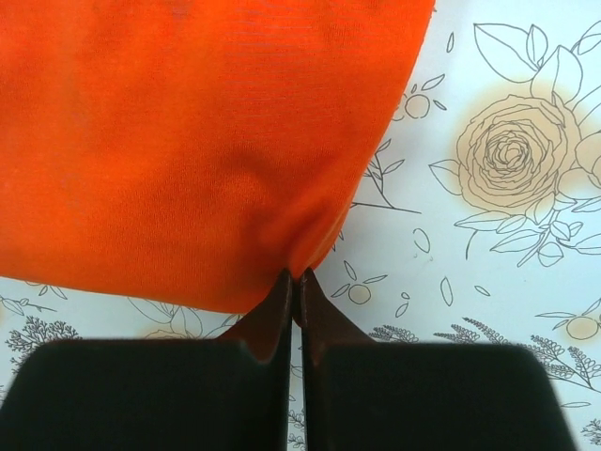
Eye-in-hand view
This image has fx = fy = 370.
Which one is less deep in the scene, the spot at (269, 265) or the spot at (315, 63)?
The spot at (315, 63)
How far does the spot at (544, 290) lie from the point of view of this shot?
5.6in
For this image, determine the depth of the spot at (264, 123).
5.1in
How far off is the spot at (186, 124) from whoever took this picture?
5.2in
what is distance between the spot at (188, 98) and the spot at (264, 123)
1.1in
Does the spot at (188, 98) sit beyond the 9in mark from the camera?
No
